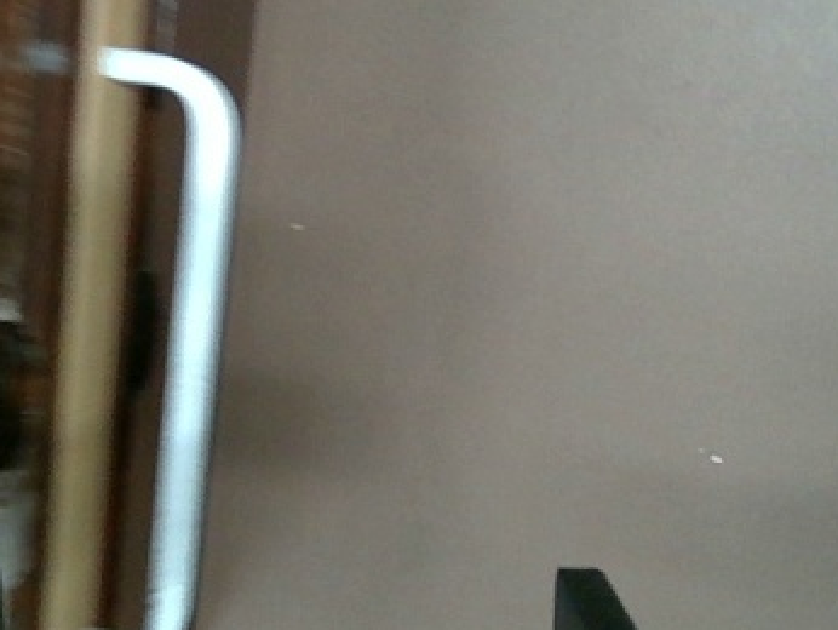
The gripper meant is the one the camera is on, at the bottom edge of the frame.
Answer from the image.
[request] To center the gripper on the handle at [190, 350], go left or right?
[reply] Left
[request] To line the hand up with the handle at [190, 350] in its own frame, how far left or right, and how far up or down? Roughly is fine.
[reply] 3 cm to the left, then 3 cm up
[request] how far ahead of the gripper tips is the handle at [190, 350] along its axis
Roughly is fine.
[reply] Around 7 cm
